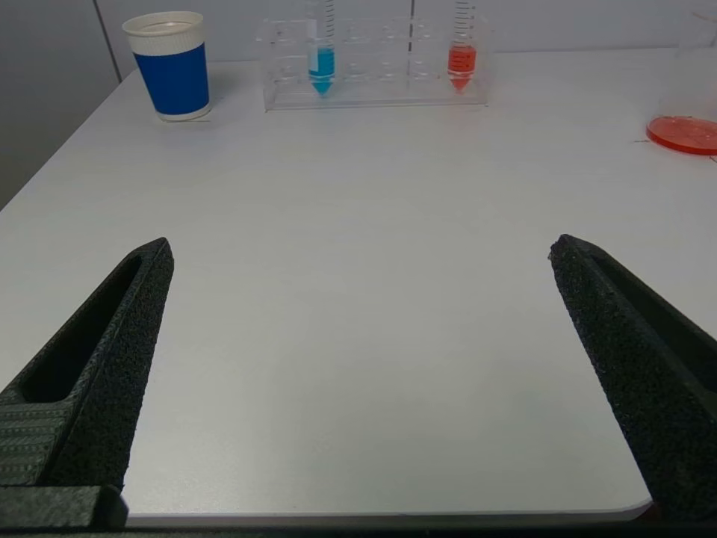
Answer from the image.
1. Is the point at (226, 125) less than 700 millimeters out from the lens?
yes
2. How much farther from the camera is the point at (542, 118) than the point at (288, 353), in mm?
My estimate is 230 millimeters.
3. Would you say the point at (600, 421) is behind the blue paper cup seen at (169, 66), depth-wise, from the camera's view?
no
4. I'd like the distance from the camera to the point at (221, 463). [mm]
It's roughly 228 millimeters from the lens.
5. what depth is the point at (453, 449) at
[mm]
Looks like 235 millimeters.
6. How far does the camera sit from the point at (19, 99), in mm?
728 millimeters.
